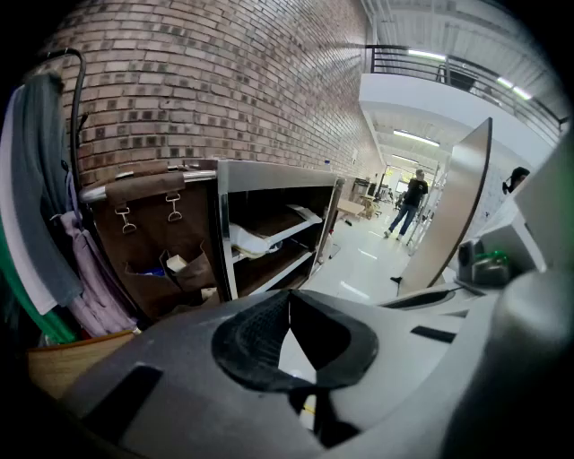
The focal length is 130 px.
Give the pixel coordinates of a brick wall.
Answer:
(225, 82)

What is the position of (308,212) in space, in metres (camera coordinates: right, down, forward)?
(0.129, -0.094, 0.895)

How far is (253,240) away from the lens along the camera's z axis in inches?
20.14

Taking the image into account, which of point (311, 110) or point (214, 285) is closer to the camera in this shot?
point (214, 285)

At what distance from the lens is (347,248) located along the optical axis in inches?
84.52

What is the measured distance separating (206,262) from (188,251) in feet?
0.194

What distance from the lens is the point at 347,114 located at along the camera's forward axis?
167.3cm

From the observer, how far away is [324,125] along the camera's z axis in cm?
135.5

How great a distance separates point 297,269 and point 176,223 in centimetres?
115.9

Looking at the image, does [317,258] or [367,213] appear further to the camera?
[367,213]

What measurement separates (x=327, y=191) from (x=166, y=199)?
2.822ft

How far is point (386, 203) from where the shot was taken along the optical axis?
4.659 metres

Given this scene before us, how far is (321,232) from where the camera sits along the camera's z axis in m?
1.020

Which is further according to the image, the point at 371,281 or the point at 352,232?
the point at 352,232

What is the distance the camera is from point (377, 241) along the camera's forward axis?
2604 mm

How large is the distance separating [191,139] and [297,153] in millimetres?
938

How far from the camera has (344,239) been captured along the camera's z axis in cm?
241.7

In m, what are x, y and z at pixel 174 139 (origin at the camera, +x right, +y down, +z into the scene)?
(-0.566, -0.434, 0.479)

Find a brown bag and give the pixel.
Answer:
[157, 238]
